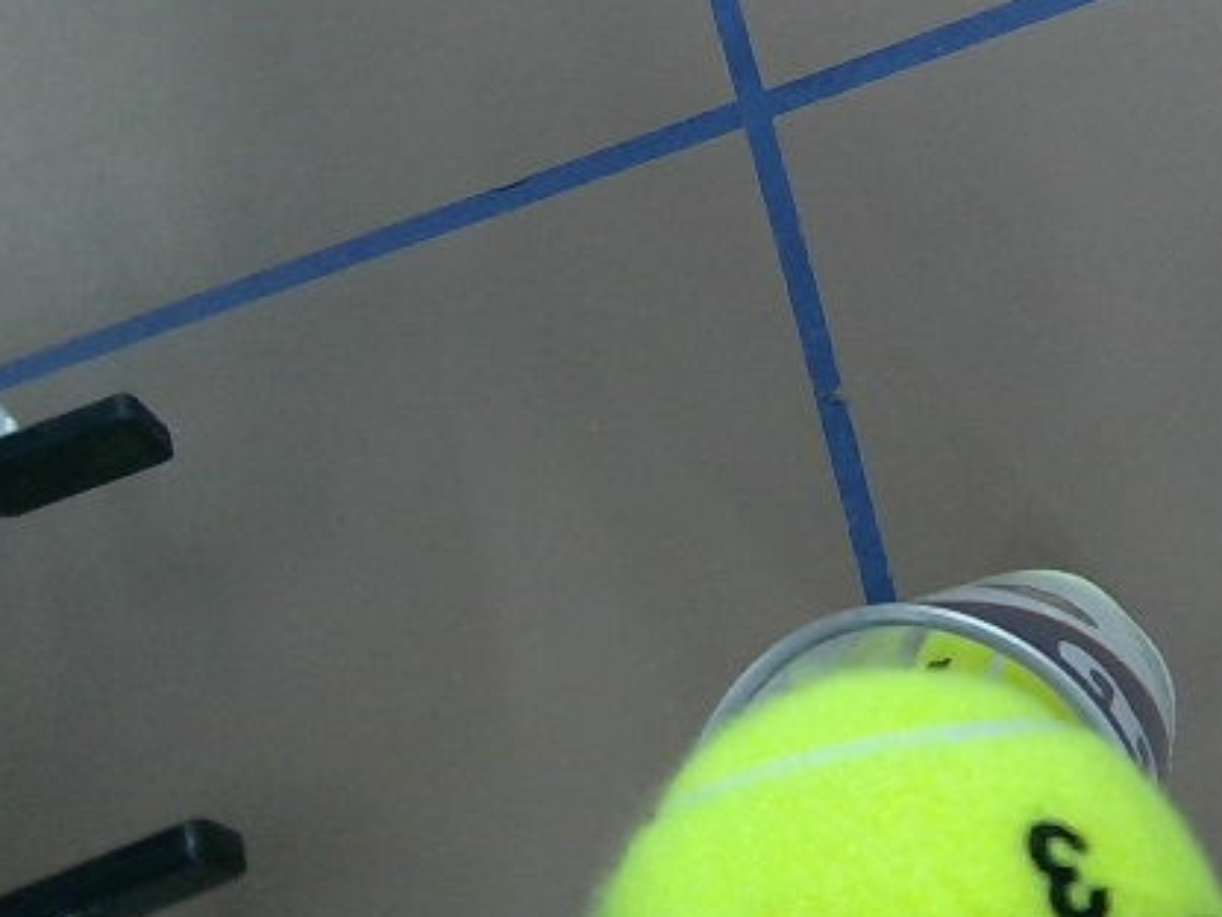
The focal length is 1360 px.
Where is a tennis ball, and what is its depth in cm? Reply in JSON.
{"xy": [885, 824], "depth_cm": 11.6}
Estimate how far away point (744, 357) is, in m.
0.46
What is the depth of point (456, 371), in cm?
48.5
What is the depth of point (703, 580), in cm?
44.7
